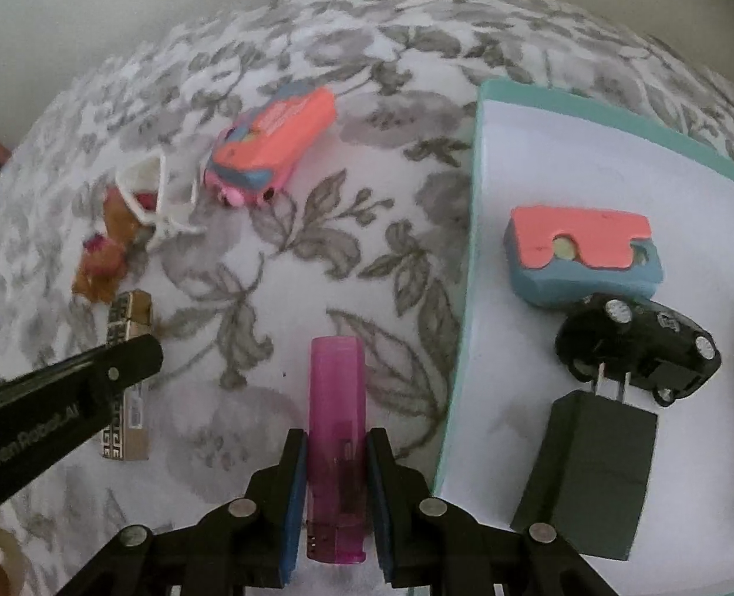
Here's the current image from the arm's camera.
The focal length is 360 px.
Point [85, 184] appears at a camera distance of 0.254 m.
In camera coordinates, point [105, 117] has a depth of 0.314 m.
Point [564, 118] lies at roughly 0.163 m from the camera.
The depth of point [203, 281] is 0.179 m.
